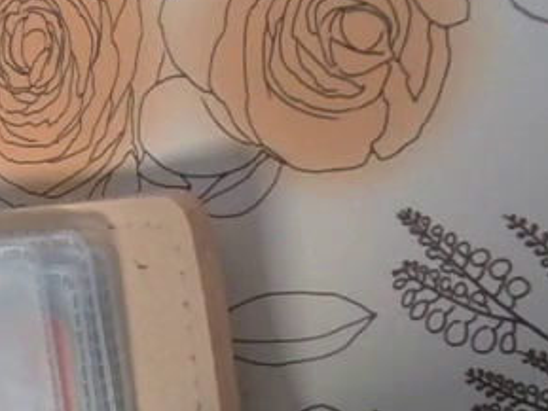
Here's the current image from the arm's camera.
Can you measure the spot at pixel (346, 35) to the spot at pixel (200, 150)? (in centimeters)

2.1 cm

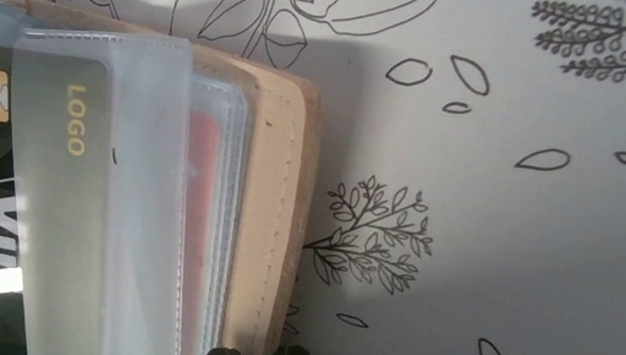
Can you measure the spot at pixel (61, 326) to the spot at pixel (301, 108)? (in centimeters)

7.8 cm

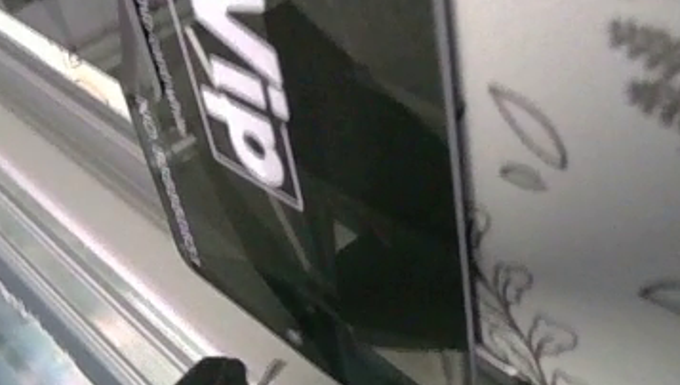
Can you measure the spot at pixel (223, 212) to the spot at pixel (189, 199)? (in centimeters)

0.8 cm

